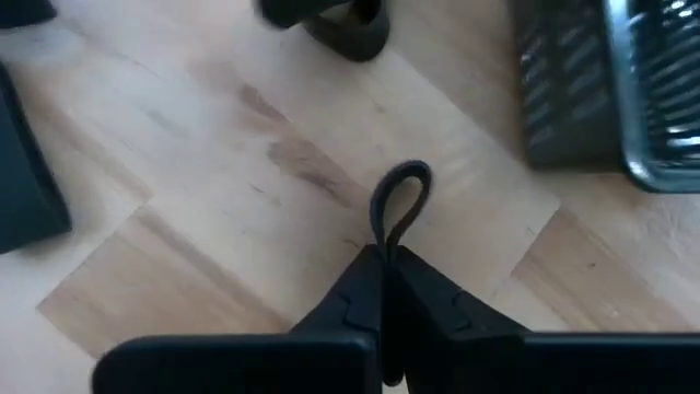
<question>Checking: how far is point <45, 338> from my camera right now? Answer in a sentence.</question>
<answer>Point <45, 338> is at a depth of 9.8 cm.</answer>
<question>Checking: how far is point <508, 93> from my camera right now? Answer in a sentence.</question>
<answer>Point <508, 93> is at a depth of 12.5 cm.</answer>
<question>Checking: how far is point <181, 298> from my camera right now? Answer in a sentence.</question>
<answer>Point <181, 298> is at a depth of 10.4 cm.</answer>
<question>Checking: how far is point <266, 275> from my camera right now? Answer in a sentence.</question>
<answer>Point <266, 275> is at a depth of 10.8 cm.</answer>
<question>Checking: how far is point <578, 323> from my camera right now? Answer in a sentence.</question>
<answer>Point <578, 323> is at a depth of 11.8 cm.</answer>
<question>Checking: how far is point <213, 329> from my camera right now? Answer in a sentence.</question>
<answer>Point <213, 329> is at a depth of 10.4 cm.</answer>
